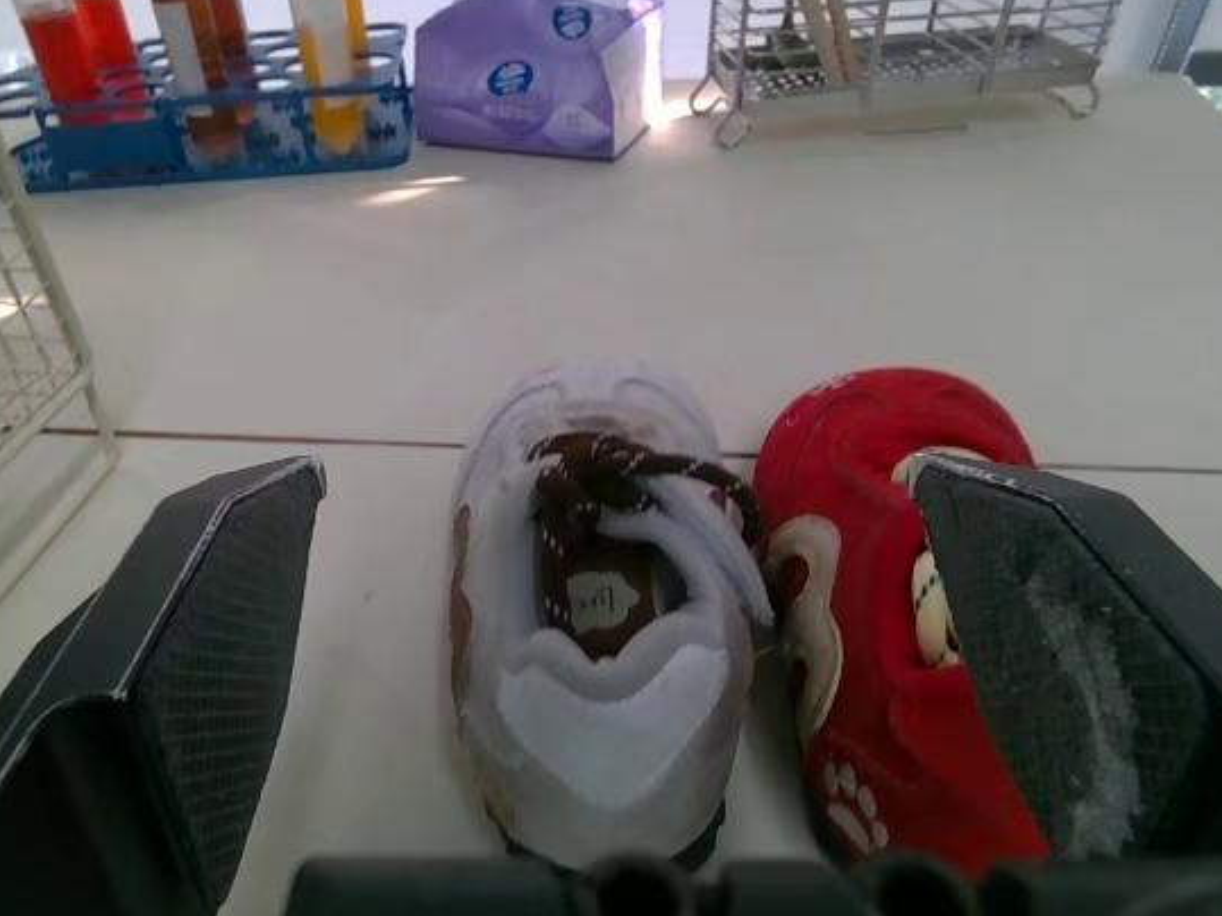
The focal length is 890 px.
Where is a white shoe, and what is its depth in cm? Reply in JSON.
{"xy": [601, 638], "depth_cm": 16.4}
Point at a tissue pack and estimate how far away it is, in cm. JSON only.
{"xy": [531, 66], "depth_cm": 48.9}
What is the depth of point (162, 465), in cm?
29.4
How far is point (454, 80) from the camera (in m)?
0.510
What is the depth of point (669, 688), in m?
0.153
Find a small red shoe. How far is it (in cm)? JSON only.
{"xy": [828, 445], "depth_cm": 21.1}
